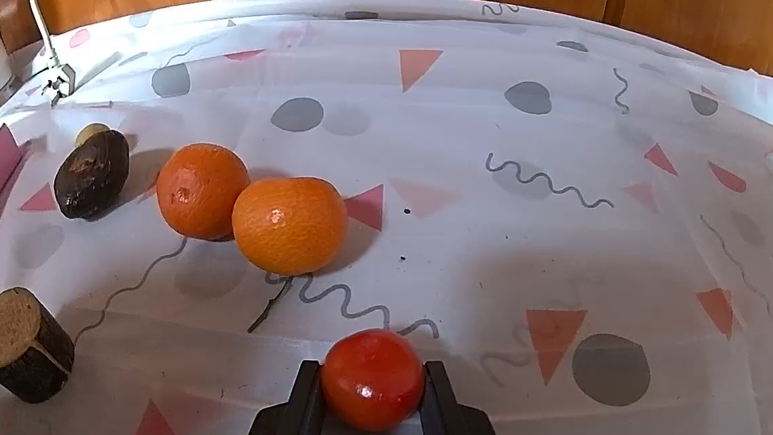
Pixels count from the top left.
**Question:** Given the patterned cloth near x=626, y=243 and the red tomato near x=370, y=374, return the one farther from the camera. Use a full sentence.
**Answer:** Of the patterned cloth near x=626, y=243 and the red tomato near x=370, y=374, the one with the larger depth is the patterned cloth.

**Question:** To grasp the red tomato near x=370, y=374, what opening width is needed? A rough figure will do. Use a full sentence.
**Answer:** The width across the red tomato near x=370, y=374 works out to 27 millimetres.

